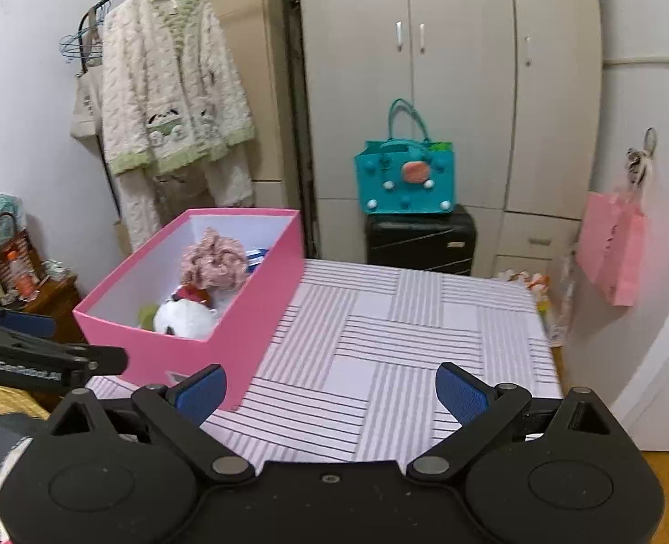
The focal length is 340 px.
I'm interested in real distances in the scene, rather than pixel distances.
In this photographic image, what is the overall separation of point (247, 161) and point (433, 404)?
4.070 ft

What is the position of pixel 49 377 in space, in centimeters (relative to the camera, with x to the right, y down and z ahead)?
(-13.9, 4.9, 11.7)

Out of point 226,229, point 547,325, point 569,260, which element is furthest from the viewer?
point 547,325

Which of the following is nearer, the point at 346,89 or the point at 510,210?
the point at 346,89

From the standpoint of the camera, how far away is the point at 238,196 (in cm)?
131.4

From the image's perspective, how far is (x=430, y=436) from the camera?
0.30m

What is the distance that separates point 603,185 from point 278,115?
121.3 cm

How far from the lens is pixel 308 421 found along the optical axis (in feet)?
1.05

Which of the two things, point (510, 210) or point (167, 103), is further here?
point (510, 210)

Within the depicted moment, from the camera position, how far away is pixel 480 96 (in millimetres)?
920

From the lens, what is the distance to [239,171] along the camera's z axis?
1281mm

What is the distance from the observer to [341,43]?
2.991 feet

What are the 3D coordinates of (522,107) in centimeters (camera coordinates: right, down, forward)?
(61.7, -55.0, 89.8)

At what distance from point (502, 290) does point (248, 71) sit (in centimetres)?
115.7

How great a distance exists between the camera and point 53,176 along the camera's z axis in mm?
1002

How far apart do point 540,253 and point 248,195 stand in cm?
119.7

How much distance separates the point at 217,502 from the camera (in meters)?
0.04

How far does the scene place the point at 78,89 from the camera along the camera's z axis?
3.147ft

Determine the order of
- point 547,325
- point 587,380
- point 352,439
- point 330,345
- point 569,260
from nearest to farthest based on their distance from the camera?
1. point 352,439
2. point 330,345
3. point 587,380
4. point 569,260
5. point 547,325

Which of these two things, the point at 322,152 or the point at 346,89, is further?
the point at 322,152

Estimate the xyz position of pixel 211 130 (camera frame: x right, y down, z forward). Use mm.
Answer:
(-416, -489, 1041)

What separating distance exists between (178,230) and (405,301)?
14.65 inches

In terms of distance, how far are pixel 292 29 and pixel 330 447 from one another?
1285 mm
